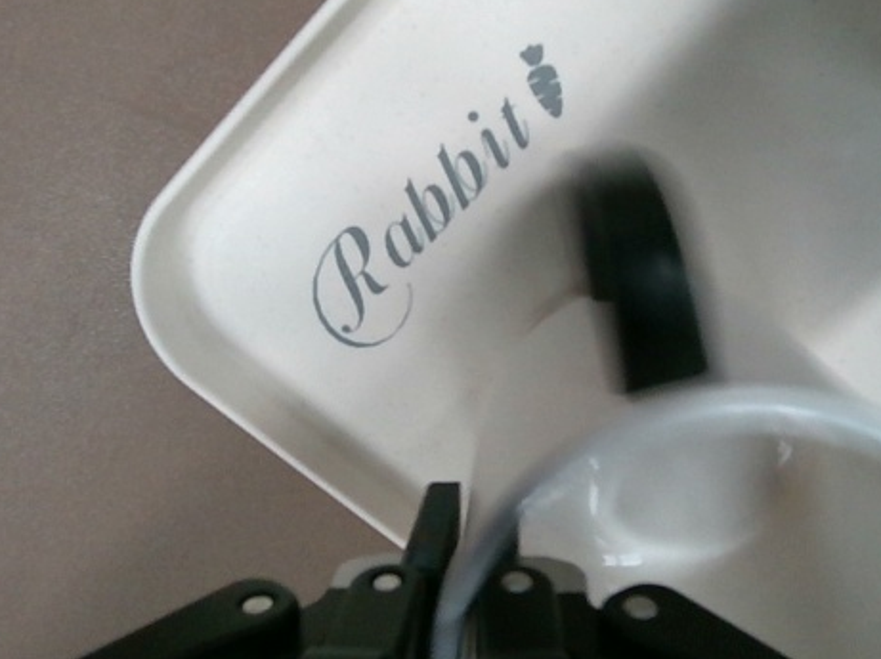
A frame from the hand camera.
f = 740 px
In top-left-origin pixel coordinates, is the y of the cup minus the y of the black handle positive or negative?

Positive

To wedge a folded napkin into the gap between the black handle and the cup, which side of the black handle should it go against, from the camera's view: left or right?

Right

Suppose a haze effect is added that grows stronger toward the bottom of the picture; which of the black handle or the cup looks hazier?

The cup

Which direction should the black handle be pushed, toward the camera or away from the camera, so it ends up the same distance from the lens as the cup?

Away from the camera

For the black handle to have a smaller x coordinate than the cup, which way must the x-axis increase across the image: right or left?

Right

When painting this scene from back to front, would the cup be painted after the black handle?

No

